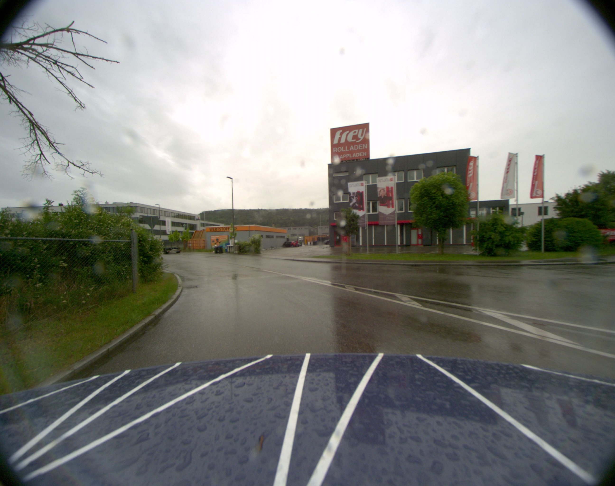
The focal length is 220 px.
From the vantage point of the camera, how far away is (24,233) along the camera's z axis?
444 cm

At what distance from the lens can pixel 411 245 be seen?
2906 centimetres

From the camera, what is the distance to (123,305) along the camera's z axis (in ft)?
19.5

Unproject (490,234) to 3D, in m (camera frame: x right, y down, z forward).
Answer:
(11.92, -0.69, 14.18)

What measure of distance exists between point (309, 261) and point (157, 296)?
10.2 m

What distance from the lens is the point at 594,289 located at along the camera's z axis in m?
6.36

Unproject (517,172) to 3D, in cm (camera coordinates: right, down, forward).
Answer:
(1416, -493, 1465)

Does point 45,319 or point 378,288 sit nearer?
point 45,319

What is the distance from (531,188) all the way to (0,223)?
955 inches

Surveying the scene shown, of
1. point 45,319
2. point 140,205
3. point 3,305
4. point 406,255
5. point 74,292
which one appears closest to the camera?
point 3,305

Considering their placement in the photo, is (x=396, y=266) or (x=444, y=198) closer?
(x=396, y=266)

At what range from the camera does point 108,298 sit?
581cm

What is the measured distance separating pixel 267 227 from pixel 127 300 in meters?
39.5

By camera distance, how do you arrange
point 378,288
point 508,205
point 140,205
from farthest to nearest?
point 140,205 > point 508,205 > point 378,288

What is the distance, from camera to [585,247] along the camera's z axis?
1547cm

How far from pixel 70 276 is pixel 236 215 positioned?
84.4 ft

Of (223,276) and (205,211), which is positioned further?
(205,211)

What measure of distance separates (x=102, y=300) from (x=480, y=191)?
20.4m

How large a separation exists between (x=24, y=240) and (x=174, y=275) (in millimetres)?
8067

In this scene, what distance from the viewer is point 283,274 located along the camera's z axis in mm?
11011

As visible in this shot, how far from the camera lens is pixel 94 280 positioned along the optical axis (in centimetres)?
622

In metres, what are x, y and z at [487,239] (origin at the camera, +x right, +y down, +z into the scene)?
(12.06, -0.41, 14.53)

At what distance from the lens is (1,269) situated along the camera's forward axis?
3962 mm
